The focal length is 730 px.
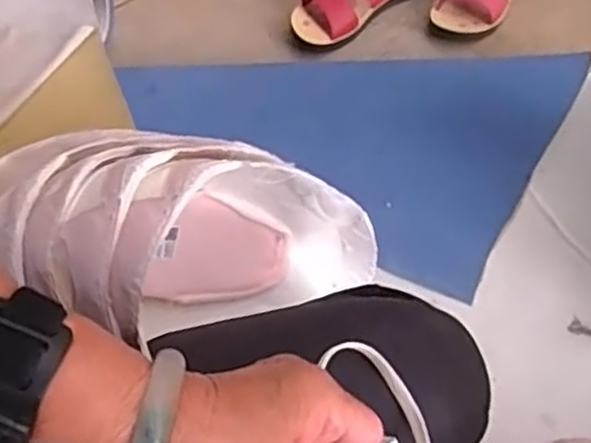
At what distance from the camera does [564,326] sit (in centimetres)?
79.4

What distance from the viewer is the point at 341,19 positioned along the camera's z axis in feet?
3.158

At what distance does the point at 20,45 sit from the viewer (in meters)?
0.941

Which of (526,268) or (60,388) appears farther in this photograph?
(526,268)

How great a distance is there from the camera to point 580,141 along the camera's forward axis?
2.911 ft

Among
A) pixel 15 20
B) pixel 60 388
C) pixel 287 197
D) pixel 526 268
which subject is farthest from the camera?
pixel 15 20

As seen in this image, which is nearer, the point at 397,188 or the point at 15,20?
the point at 397,188

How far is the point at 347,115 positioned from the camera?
2.835 feet

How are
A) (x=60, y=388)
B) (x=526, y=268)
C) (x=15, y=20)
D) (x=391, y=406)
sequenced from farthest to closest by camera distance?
(x=15, y=20) → (x=526, y=268) → (x=391, y=406) → (x=60, y=388)

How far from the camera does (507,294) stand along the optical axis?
81.0 centimetres

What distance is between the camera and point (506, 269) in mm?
826

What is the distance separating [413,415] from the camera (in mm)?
364

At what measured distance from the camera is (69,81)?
935 millimetres

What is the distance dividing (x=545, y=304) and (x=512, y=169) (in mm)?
155

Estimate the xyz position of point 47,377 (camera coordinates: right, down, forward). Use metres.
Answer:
(-0.091, 0.057, 0.262)

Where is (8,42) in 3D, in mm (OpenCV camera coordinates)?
(-382, -238, 957)

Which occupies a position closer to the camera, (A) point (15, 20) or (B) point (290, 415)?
(B) point (290, 415)

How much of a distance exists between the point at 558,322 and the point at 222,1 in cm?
61.9

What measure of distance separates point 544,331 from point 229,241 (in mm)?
416

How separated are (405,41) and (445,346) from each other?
0.679 meters

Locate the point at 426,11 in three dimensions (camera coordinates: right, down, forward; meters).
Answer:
(0.175, -0.283, 1.009)

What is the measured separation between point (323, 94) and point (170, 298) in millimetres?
422

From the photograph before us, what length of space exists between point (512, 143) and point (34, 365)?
690 millimetres
